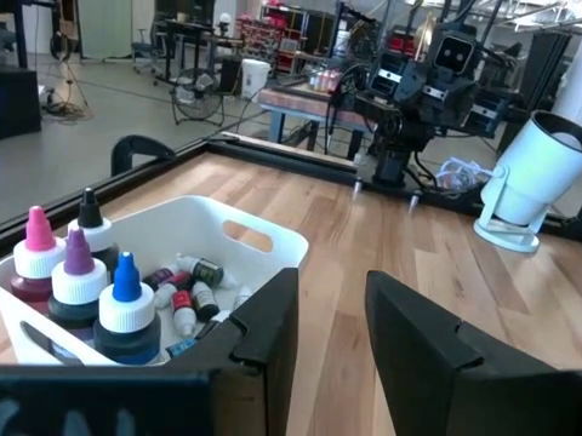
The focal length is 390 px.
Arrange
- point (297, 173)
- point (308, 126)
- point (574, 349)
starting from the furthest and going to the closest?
1. point (308, 126)
2. point (297, 173)
3. point (574, 349)

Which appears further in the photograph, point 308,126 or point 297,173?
point 308,126

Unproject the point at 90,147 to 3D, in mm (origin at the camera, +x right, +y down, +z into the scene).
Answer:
(-1677, -593, 3330)

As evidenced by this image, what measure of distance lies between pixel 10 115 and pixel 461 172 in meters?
3.624

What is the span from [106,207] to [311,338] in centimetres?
32.6

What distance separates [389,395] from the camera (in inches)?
3.43

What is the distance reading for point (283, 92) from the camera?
6.043ft

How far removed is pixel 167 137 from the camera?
12.816ft

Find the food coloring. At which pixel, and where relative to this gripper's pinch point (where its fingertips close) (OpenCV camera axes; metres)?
[182, 299], offset (-0.107, 0.050, 0.231)

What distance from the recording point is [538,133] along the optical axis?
53.8cm

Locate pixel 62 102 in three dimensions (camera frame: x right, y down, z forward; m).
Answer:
(-2.288, -1.160, 3.991)

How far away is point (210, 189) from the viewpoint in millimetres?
626

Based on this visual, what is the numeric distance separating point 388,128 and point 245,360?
0.686 metres

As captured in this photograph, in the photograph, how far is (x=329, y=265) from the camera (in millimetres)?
469

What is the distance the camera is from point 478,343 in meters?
0.065

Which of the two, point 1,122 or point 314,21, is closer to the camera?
point 1,122

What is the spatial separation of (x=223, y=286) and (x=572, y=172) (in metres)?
0.498

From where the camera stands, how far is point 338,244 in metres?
0.527
